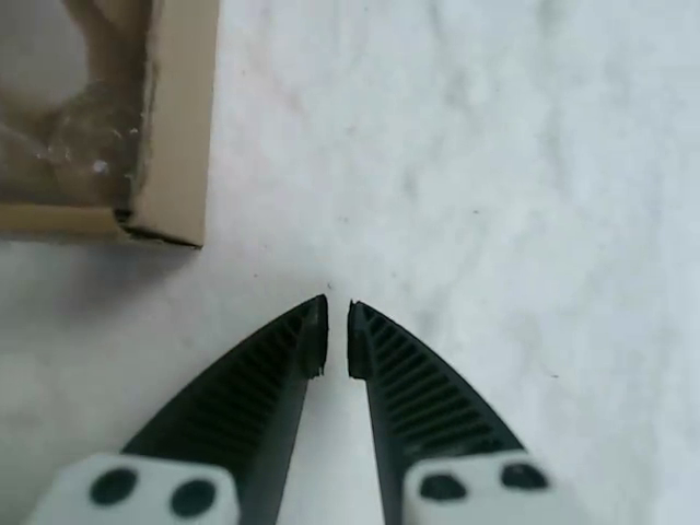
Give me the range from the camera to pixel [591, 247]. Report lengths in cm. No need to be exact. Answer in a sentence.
From the viewpoint of this photo, pixel [591, 247] is 20 centimeters away.
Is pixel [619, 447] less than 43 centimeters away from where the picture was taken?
yes
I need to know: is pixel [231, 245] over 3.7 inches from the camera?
yes
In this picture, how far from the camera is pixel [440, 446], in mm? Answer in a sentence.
Measured from the camera, pixel [440, 446] is 90 millimeters away.
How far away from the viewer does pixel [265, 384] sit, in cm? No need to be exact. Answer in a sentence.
The distance between the lens and pixel [265, 384] is 11 centimeters.
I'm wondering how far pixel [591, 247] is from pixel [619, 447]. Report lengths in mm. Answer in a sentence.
The estimated distance from pixel [591, 247] to pixel [619, 447] is 79 millimeters.
